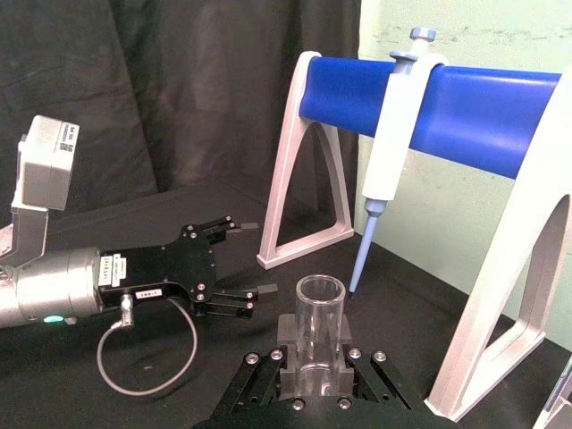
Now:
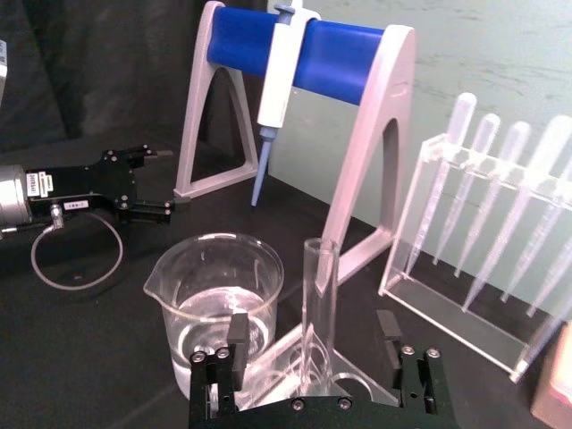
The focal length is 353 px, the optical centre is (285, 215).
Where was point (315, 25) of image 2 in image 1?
[442, 72]
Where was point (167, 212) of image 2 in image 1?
[249, 305]
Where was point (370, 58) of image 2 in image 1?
[531, 114]
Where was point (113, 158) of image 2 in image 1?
[193, 235]
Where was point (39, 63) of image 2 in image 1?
[137, 123]
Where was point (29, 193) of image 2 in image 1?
[100, 282]
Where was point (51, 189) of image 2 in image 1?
[124, 275]
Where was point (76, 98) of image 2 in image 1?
[167, 153]
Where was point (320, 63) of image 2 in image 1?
[449, 120]
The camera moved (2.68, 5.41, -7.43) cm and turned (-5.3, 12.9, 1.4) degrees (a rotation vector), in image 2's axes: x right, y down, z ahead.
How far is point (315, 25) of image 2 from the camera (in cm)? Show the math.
Match in image 1: (442, 72)
Lens distortion: small
With the camera's turn undone = (442, 72) rotated by (5.3, -12.9, -1.4) degrees = (355, 41)
Disparity in x = 355 − 315 = 40 px
Pixels from centre = 355 − 285 = 70 px
Depth = (focal length × move right − pixels from centre × move ahead) / disparity = (353 × 2.68 − 70 × (-7.43)) / 40 = (946.04 − (-520.1)) / 40 = 1466.14 / 40 = 36.7 cm
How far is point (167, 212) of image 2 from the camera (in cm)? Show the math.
Match in image 1: (249, 305)
Lens distortion: small
With the camera's turn undone = (249, 305) rotated by (5.3, -12.9, -1.4) degrees = (169, 276)
Disparity in y = 276 − 212 = 64 px
Pixels from centre = 276 − 215 = 61 px
Depth = (focal length × move down − pixels from centre × move ahead) / disparity = (353 × 5.41 − 61 × (-7.43)) / 64 = (1909.73 − (-453.23)) / 64 = 2362.96 / 64 = 36.9 cm
